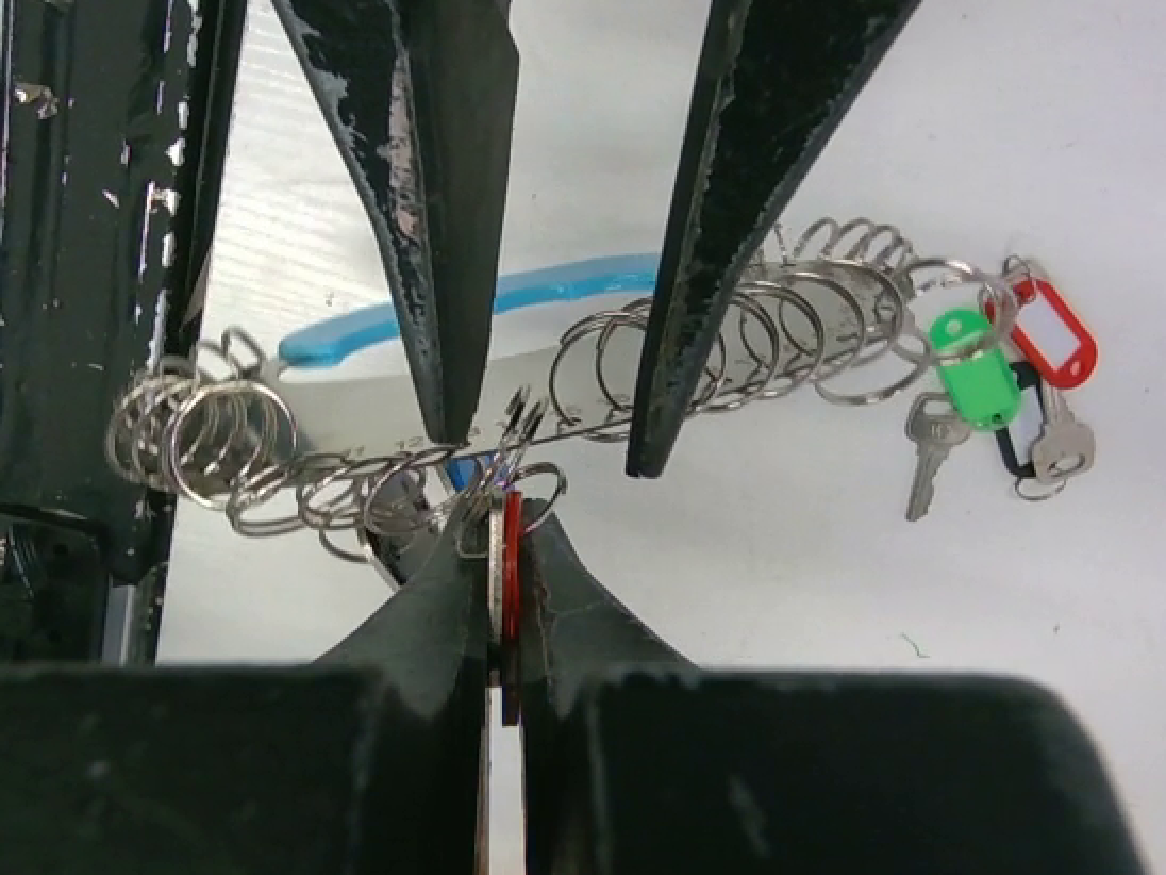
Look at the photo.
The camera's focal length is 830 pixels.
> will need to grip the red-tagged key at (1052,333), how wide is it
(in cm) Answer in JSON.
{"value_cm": 2.3}
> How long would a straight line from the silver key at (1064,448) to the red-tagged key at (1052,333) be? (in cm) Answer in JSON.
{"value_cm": 4.7}
